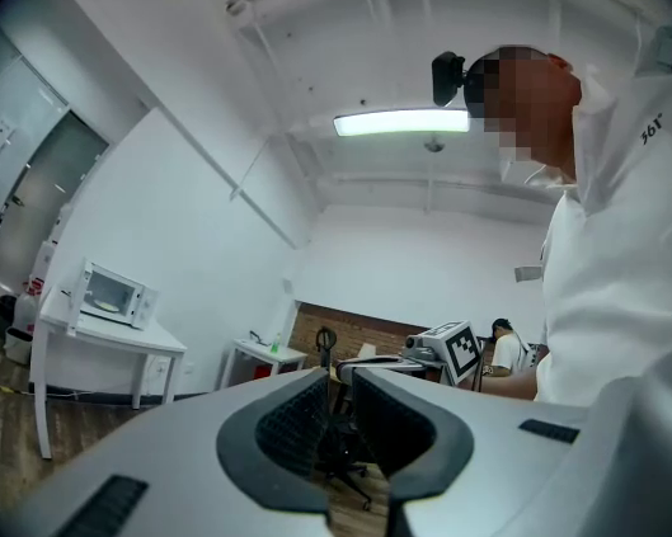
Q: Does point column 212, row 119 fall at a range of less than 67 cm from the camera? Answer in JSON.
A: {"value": false}
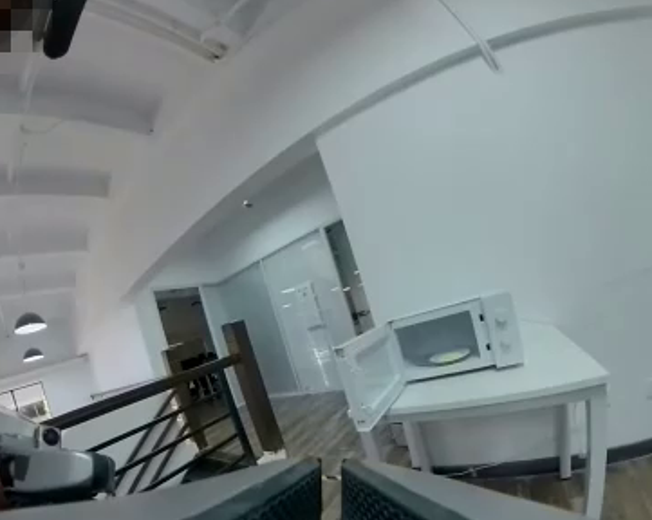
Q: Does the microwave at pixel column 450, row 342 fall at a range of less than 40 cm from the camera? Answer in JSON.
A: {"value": false}
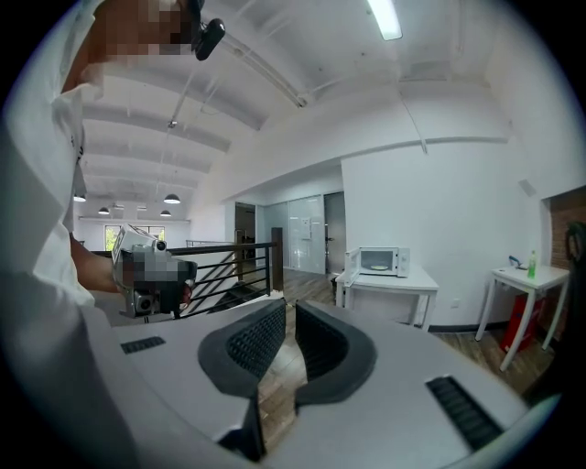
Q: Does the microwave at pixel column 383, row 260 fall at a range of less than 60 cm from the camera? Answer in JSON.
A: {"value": false}
